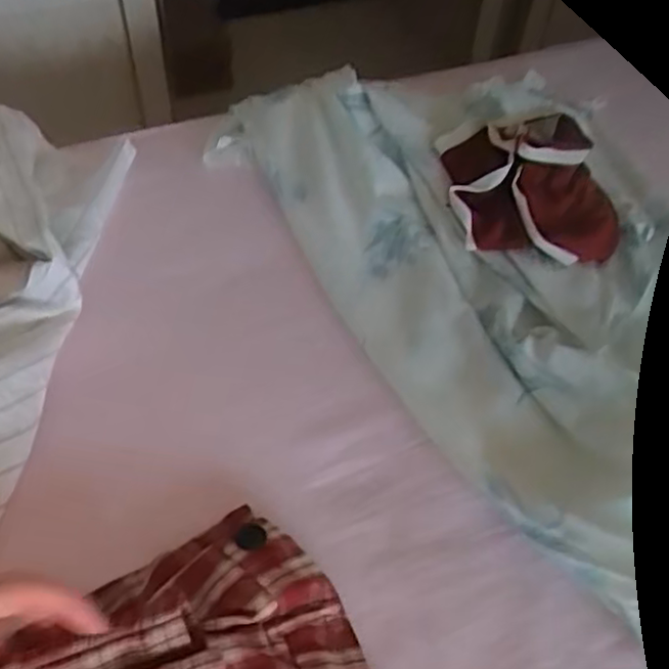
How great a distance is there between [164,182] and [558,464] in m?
0.45

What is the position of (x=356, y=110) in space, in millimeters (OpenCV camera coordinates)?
(22, -219, 702)

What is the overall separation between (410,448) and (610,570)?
0.16m

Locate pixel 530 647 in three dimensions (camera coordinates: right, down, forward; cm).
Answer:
(12.4, 19.8, 45.4)

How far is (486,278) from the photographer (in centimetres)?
60.8

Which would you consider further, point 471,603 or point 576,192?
point 576,192

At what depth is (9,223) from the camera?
0.57m

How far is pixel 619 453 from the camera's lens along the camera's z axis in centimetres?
50.9

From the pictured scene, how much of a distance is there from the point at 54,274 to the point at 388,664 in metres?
0.37

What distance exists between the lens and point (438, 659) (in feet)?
1.46

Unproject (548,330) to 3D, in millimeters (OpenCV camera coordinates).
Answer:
(168, -3, 563)

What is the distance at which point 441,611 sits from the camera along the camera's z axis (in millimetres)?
469

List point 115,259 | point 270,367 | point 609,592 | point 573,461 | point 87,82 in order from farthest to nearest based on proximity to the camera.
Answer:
point 87,82
point 115,259
point 270,367
point 573,461
point 609,592

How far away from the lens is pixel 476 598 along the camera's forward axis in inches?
18.63

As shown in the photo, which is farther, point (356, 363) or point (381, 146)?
point (381, 146)

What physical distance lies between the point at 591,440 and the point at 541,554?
0.301 ft

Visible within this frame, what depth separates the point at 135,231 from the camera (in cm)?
66.2

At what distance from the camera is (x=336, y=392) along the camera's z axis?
0.57 metres

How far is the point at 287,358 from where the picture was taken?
583mm

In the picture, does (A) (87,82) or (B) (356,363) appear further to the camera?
(A) (87,82)

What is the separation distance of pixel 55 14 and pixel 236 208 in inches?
19.83

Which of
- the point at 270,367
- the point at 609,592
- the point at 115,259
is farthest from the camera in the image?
the point at 115,259

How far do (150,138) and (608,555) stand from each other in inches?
22.78
